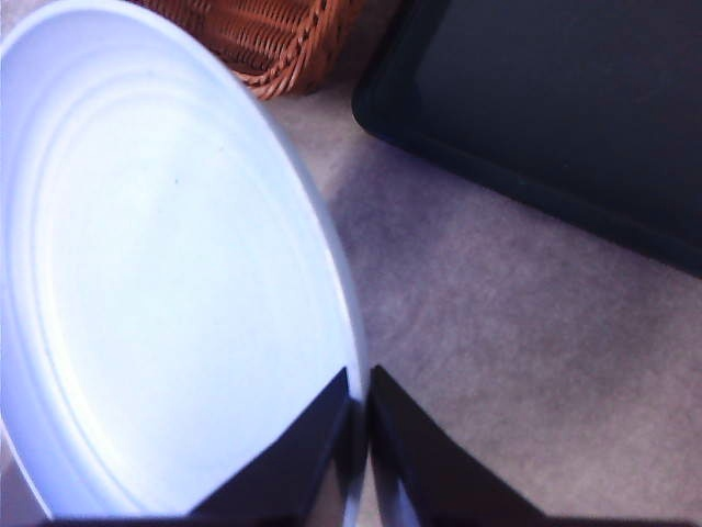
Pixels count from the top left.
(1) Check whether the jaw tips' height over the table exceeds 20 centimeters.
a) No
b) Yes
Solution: a) No
